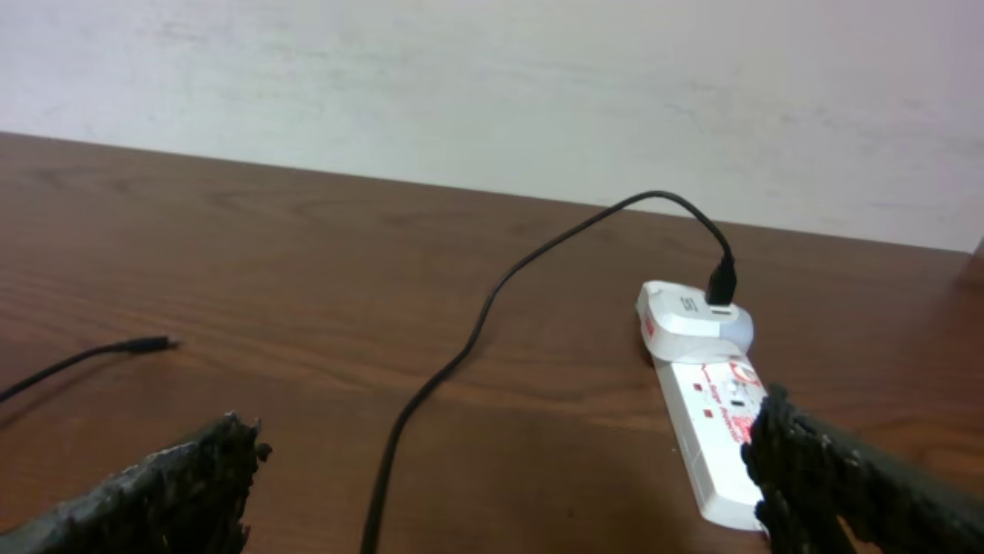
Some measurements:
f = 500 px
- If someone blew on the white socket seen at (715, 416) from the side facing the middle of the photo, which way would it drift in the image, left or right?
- right
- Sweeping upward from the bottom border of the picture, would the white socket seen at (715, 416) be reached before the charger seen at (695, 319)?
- yes
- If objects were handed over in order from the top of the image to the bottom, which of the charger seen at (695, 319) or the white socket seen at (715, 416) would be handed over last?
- the white socket
